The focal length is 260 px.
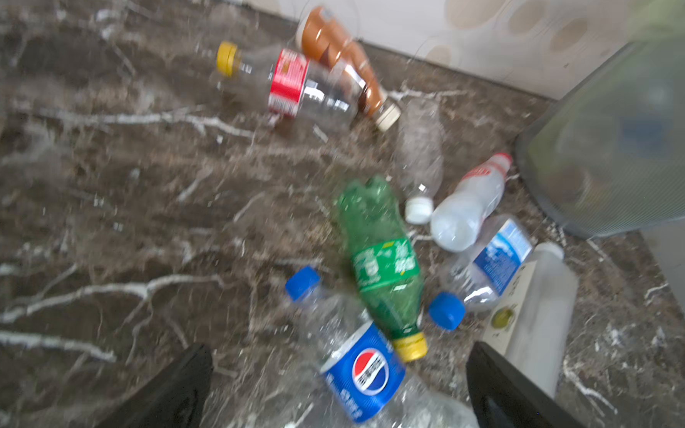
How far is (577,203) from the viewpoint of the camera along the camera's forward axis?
0.39 metres

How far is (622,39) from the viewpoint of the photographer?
0.51 metres

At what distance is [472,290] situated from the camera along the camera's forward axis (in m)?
0.26

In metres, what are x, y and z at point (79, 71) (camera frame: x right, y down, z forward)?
(-0.267, -0.135, 0.255)

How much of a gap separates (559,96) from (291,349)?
0.79 meters

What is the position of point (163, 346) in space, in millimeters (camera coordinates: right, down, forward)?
(-140, 97, 200)

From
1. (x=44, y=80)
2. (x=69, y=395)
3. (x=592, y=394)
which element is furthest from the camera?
(x=592, y=394)

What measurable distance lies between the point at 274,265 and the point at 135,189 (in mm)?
143

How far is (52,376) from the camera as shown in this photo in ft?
0.57

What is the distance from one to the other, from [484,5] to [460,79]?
4.25 inches

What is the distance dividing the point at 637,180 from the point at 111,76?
62.4 centimetres

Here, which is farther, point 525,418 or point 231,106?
point 231,106

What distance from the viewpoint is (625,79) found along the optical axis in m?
0.32

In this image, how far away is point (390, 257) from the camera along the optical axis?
0.752 ft

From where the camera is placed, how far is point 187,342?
0.21 m

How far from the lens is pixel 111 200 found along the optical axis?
0.22 meters

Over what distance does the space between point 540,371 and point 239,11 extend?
1.750 feet

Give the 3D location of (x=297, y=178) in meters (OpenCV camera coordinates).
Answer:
(-0.052, -0.038, 0.295)

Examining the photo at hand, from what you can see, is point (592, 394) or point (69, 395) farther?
point (592, 394)

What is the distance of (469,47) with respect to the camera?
1.655ft

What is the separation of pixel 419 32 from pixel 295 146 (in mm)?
345

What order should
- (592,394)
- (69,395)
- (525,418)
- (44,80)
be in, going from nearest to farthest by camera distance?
(525,418)
(69,395)
(44,80)
(592,394)

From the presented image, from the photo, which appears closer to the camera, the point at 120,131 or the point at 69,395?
the point at 69,395
